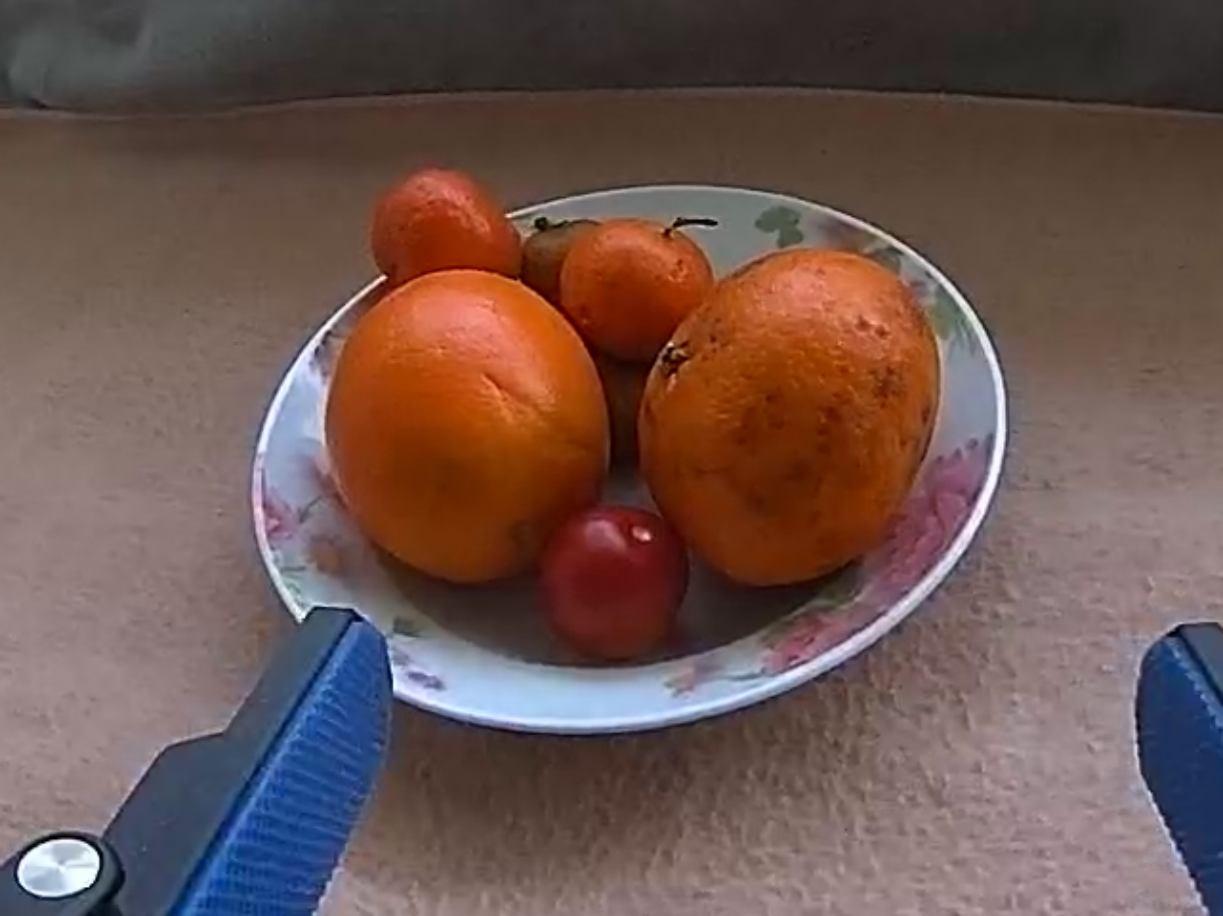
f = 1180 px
1. Given that the brown fruit at (792,405) won't move, must the floral white plate at (474,655) go left or right to reach it?
A. left
B. right
B. right
2. On the screen, to get to the floral white plate at (474,655), which vertical direction does the brown fruit at (792,405) need to take?
A. up
B. down
B. down
3. Given a 30 mm finger opening, is the brown fruit at (792,405) too wide?
A. No
B. Yes
B. Yes
